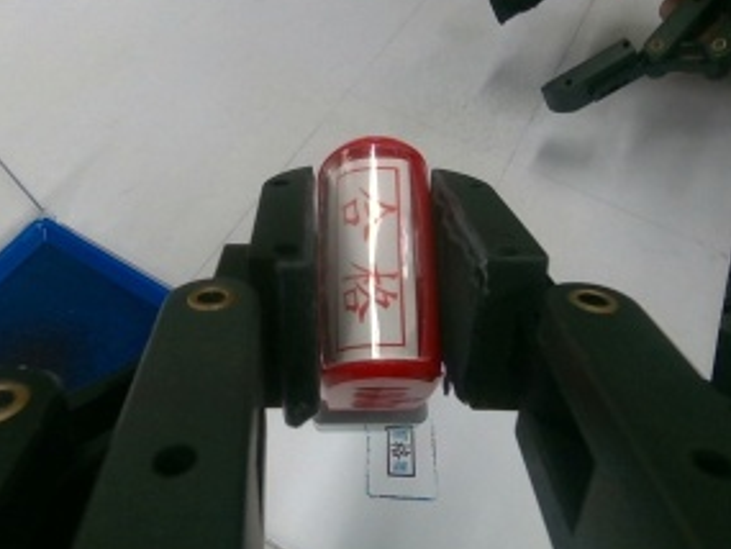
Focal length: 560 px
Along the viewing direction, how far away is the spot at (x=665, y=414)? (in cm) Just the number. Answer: 6.1
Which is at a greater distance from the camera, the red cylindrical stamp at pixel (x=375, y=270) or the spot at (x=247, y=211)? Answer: spot at (x=247, y=211)
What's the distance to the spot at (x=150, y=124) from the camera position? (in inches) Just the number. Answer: 10.6
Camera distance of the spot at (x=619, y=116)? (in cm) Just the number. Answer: 31.1
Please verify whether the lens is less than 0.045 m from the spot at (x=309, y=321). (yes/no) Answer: no
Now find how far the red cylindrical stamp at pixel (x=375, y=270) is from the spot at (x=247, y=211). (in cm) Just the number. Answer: 15.8
